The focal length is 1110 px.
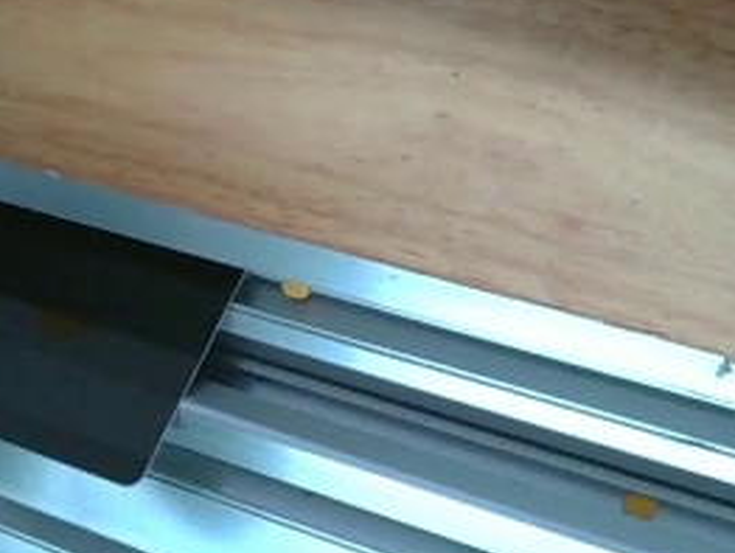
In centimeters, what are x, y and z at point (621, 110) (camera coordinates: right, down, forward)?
(3.6, -2.3, 16.0)

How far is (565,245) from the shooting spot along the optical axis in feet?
0.56

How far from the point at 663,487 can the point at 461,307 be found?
4.8cm

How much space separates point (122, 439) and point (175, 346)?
0.02m

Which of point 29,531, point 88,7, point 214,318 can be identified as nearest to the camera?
point 88,7

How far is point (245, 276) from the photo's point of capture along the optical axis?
218 millimetres

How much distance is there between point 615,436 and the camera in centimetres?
19.5

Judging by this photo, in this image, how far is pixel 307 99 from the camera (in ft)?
0.58

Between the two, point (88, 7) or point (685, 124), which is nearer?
point (685, 124)

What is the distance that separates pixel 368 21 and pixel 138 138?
0.157 ft

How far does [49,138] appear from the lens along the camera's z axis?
0.642 feet

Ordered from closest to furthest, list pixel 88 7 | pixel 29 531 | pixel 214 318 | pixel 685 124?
1. pixel 685 124
2. pixel 88 7
3. pixel 214 318
4. pixel 29 531

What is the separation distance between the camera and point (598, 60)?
0.16 metres

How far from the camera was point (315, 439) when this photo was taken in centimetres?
20.5

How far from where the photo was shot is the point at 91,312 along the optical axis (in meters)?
0.22

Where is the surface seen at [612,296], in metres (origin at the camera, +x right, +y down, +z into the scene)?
(0.037, 0.003, 0.172)

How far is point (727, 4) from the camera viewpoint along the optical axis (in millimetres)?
150

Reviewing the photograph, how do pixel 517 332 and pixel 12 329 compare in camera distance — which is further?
pixel 12 329

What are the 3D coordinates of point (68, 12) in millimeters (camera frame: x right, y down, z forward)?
(-51, -45, 184)

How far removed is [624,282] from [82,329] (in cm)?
10.6

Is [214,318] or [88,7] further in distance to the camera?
[214,318]

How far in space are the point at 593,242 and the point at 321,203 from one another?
4.4 cm
